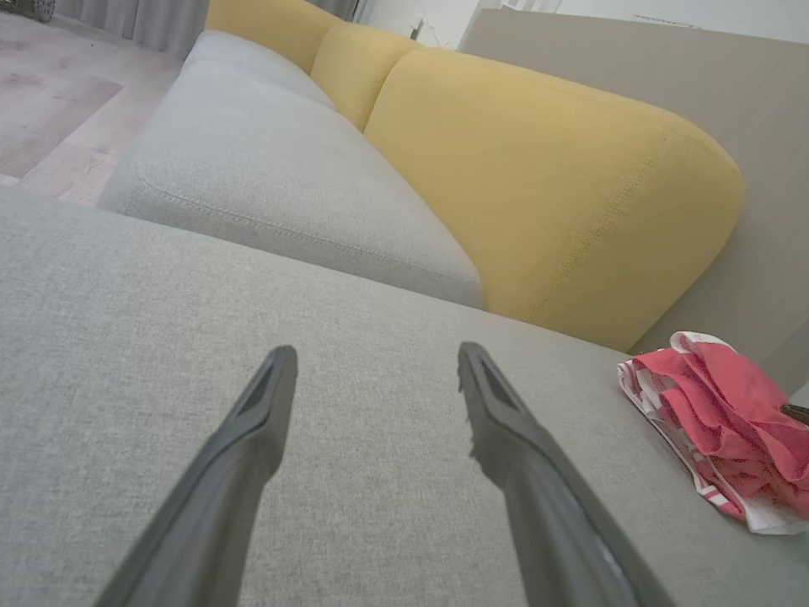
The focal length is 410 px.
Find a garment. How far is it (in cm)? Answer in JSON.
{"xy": [737, 421], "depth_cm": 31.1}
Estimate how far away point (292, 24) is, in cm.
227.9
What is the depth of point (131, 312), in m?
0.221
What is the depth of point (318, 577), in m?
0.152
